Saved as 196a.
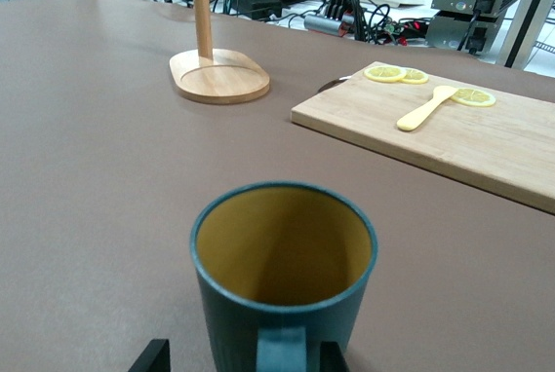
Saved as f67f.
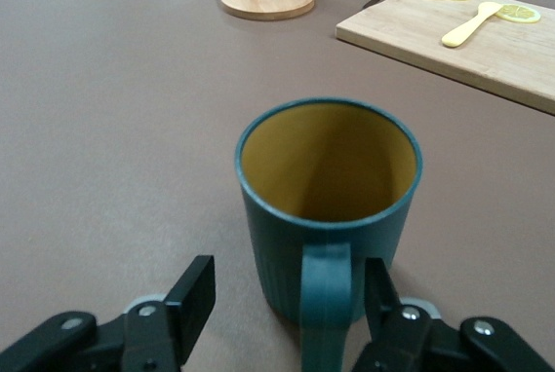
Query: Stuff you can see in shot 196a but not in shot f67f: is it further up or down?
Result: up
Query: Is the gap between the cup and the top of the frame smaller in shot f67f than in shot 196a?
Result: yes
